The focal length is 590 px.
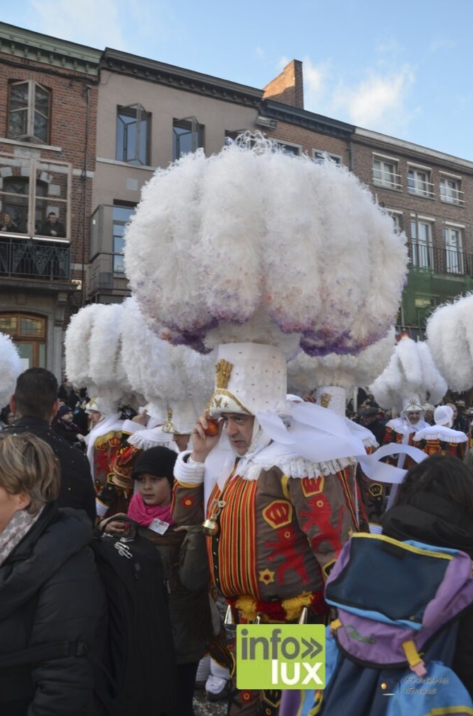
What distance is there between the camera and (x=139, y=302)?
282 cm

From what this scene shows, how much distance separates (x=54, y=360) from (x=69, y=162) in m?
5.10

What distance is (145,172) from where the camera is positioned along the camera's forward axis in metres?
16.4

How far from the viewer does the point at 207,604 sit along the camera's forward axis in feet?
9.79

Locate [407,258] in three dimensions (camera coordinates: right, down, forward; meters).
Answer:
(0.85, -0.50, 2.93)

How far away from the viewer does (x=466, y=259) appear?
77.8ft

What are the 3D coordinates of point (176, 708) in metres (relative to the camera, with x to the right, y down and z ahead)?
(-0.27, 1.60, 2.69)

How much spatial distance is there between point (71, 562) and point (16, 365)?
16.9 feet

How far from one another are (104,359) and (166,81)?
1351 centimetres

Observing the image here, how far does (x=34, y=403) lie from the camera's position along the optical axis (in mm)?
3011

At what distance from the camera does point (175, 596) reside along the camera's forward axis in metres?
2.92

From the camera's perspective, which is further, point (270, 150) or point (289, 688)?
point (270, 150)

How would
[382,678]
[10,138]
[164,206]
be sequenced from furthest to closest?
[10,138] → [164,206] → [382,678]

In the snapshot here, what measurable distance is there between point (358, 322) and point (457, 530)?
1.25 meters

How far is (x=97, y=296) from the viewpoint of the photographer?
591 inches

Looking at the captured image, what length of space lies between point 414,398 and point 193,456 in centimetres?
621

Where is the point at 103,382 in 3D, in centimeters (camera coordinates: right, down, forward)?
(-131, 24, 580)

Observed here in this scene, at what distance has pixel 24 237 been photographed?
1412cm

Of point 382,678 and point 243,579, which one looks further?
point 243,579

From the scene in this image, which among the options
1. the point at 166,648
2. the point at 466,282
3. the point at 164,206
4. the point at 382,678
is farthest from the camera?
the point at 466,282

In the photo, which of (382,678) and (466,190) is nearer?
(382,678)

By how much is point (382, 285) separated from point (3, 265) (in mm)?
12971

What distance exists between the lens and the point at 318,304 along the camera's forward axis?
2482 millimetres
